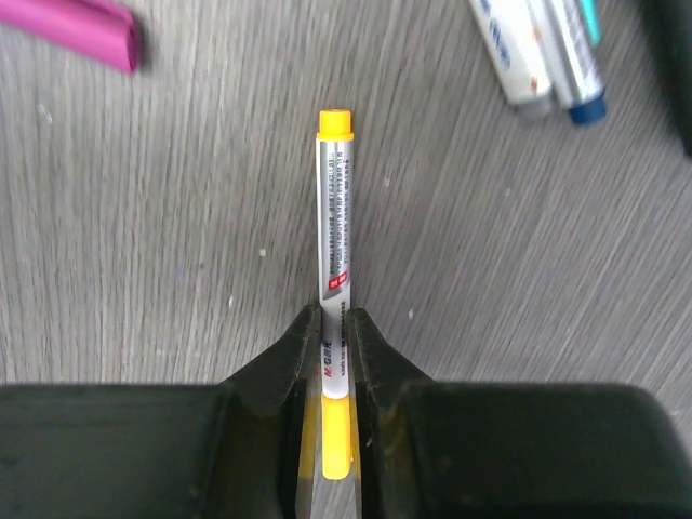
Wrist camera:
### Which is farther away in this picture, the point at [145, 170] or the point at [116, 22]?
A: the point at [116, 22]
B: the point at [145, 170]
B

### How far does the small yellow end plug at [333, 121] lie from the point of view of this shot?
A: 11.5 centimeters
B: 2.5 centimeters
C: 1.2 centimeters
D: 5.4 centimeters
A

### What's the camera depth reading for the white-barrelled pen at [336, 216]?
A: 24.0 centimeters
B: 12.4 centimeters
C: 6.4 centimeters
B

### Which is closer to the camera if you compare the point at [93, 161] and the point at [358, 290]?
A: the point at [358, 290]
B: the point at [93, 161]
B

